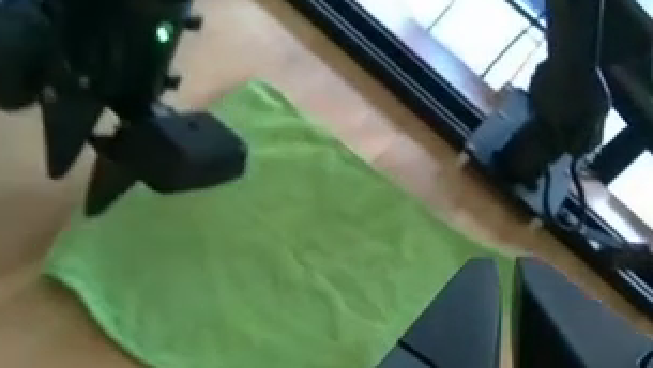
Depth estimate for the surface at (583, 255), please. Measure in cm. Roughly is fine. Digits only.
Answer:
73
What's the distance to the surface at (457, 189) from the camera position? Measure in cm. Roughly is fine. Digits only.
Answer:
71
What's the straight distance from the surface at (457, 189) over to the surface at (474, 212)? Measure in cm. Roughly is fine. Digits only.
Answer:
3
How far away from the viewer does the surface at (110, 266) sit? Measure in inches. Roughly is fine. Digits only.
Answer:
19
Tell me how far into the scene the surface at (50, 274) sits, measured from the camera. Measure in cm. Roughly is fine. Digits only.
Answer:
45
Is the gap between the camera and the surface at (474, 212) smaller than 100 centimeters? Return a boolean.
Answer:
true
